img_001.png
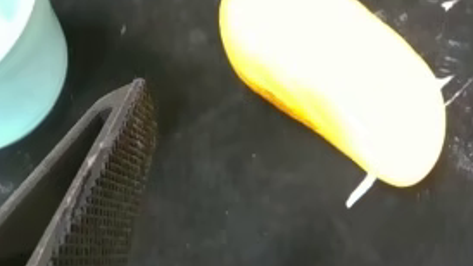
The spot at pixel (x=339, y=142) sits 9.5in from the camera.
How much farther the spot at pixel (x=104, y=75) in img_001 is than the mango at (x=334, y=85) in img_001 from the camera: 1.3in.
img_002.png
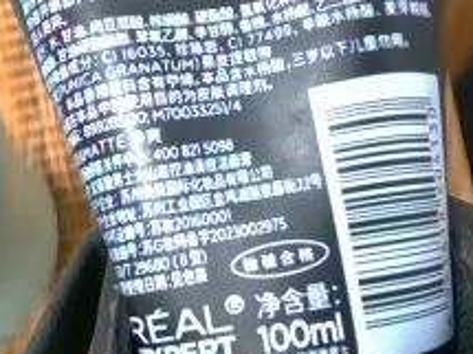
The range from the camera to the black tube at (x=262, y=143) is 3.6in.
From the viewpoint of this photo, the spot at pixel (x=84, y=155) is 3.8in away.
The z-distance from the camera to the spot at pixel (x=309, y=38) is 3.6in.
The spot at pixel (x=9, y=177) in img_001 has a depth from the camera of 9.6in.
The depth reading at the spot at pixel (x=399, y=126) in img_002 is 3.7in.
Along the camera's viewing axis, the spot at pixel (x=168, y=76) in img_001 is 10.3in out.
